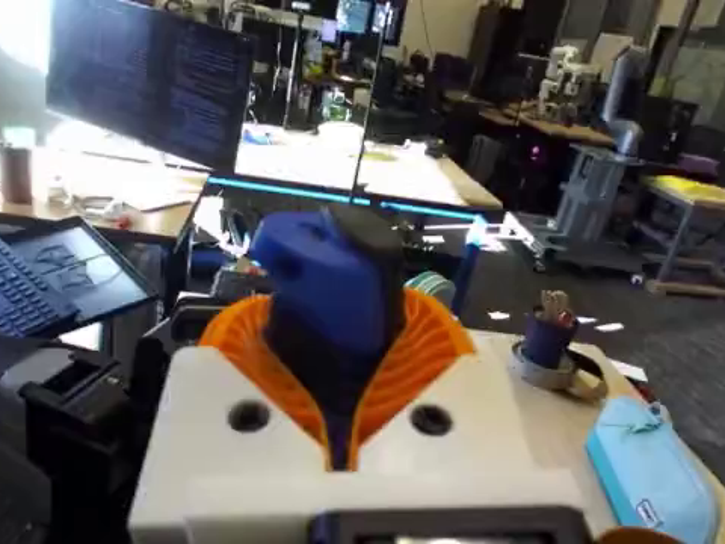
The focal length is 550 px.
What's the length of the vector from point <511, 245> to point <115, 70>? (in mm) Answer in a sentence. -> The distance separating point <511, 245> and point <115, 70> is roughly 3925 millimetres.
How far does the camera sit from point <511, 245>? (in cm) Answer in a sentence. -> The camera is separated from point <511, 245> by 491 centimetres.
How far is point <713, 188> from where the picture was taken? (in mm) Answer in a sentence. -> From where the picture was taken, point <713, 188> is about 4897 millimetres away.
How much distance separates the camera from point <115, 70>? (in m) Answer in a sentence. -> Measured from the camera, point <115, 70> is 1.55 metres away.
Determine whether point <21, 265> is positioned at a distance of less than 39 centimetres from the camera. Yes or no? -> no
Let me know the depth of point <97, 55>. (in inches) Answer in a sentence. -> In camera coordinates, point <97, 55> has a depth of 61 inches.
